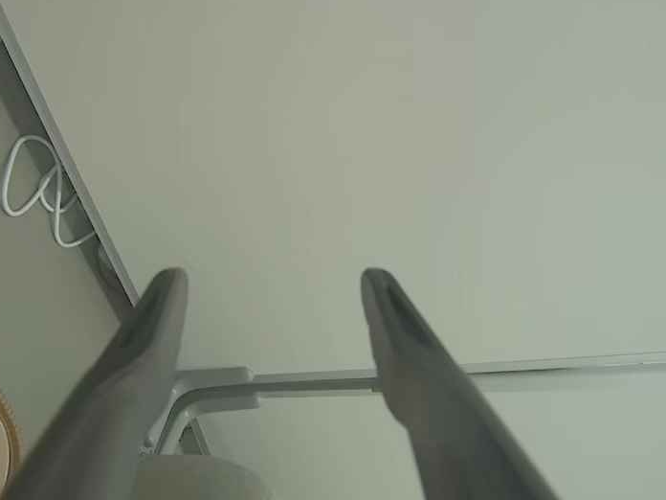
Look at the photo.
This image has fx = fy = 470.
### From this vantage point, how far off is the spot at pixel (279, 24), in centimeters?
56.2 centimeters.

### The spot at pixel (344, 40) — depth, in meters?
0.572 meters.

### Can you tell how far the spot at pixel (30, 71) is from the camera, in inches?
23.4 inches.

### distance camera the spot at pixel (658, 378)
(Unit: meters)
0.856 meters.

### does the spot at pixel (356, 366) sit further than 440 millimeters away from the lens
Yep.

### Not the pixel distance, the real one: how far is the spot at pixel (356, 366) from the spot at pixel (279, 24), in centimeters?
60.5 centimeters.

